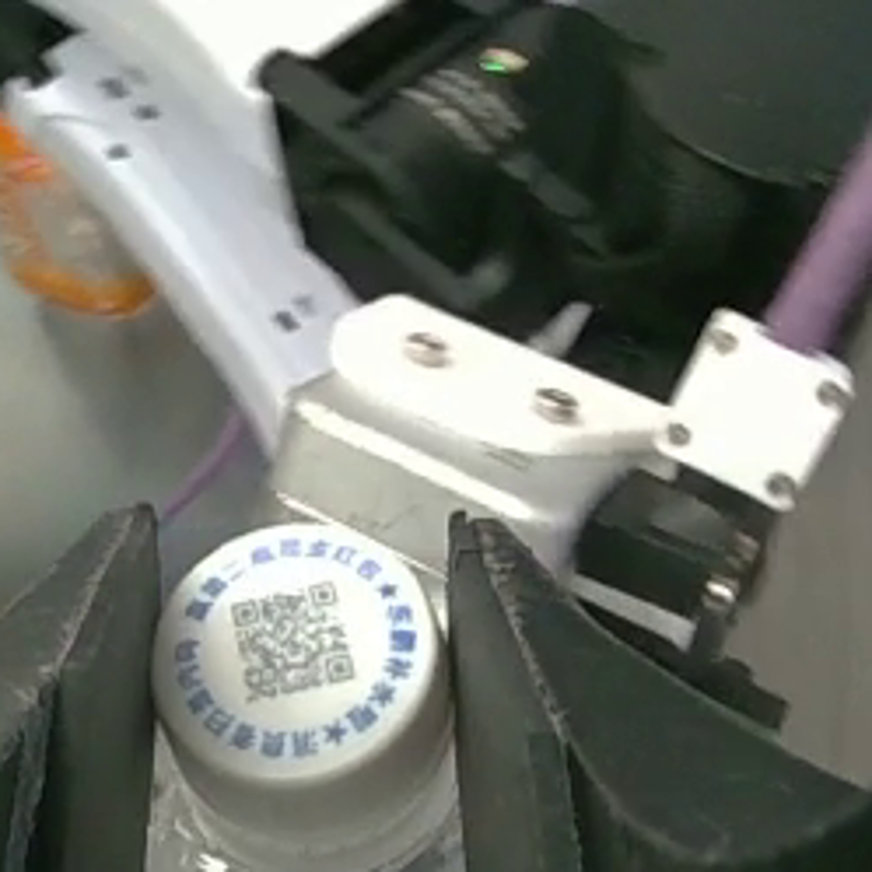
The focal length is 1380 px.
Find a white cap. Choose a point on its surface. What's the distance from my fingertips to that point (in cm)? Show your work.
Where the fingertips would meet: pixel (312, 542), depth ~ 14.9 cm
White cap: pixel (299, 649), depth ~ 13.1 cm
Ahead = object depth - fingertip depth = 13.1 - 14.9 = -1.8 cm
Right of the fingertips ~ -0.1 cm
Down from the fingertips ~ 0.8 cm
Straight-line distance = sqrt(ahead**2 + right**2 + down**2) = sqrt((-1.8)**2 + (-0.1)**2 + 0.8**2) = 2.0 cm
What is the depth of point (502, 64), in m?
0.31
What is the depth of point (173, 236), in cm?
49.1
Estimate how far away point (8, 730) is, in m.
0.08
